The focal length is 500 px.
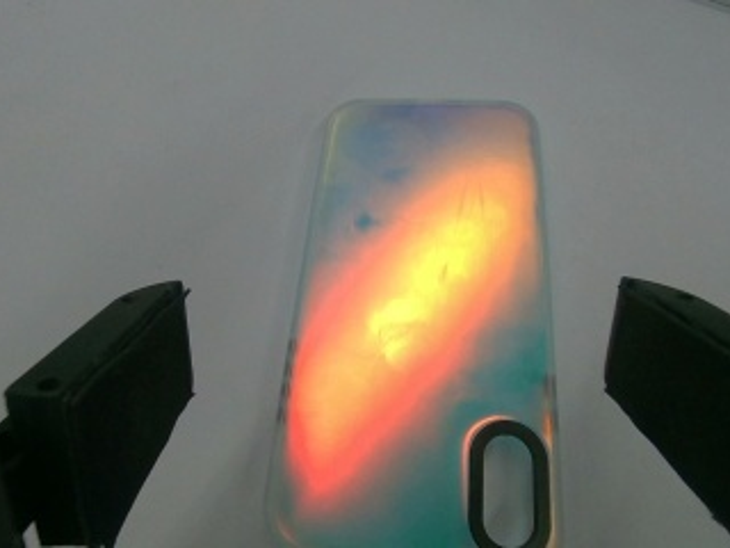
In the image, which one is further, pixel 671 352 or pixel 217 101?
pixel 217 101

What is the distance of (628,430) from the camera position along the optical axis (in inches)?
5.48

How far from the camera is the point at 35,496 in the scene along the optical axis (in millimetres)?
61

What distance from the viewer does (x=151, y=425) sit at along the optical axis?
78 millimetres

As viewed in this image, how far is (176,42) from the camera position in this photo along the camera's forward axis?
0.21m

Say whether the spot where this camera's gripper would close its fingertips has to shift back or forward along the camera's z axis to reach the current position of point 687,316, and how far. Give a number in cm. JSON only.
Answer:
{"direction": "back", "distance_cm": 3.5}

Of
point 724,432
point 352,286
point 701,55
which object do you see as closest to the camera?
point 724,432

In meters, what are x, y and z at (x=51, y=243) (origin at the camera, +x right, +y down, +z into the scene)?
(-0.112, -0.011, 0.171)

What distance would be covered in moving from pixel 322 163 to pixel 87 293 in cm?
9.2

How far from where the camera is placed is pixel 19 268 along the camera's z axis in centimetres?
16.7

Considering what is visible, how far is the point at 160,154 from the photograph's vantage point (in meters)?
0.19

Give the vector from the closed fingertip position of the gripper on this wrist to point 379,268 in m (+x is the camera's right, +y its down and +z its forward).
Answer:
(-0.001, -0.009, 0.044)

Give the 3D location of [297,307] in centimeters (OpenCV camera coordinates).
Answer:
(-2.1, 1.0, 15.6)

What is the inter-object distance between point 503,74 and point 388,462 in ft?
0.49

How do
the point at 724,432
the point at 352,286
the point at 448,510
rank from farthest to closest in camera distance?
the point at 352,286
the point at 448,510
the point at 724,432

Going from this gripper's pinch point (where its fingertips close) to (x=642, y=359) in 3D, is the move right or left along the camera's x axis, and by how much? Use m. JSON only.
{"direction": "right", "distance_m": 0.043}

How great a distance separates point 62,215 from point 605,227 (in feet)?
0.62

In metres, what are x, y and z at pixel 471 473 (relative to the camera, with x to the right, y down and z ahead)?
(0.028, 0.053, 0.131)

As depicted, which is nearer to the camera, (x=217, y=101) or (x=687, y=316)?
(x=687, y=316)

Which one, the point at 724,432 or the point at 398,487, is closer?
the point at 724,432

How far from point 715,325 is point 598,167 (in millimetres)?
113

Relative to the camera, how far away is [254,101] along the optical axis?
0.20m

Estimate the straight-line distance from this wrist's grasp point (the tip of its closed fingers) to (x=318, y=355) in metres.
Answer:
0.04

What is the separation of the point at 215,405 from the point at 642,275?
13.8 cm

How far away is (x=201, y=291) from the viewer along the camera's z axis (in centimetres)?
16.1

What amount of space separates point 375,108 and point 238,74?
6.0cm

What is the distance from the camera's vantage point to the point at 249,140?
0.613 feet
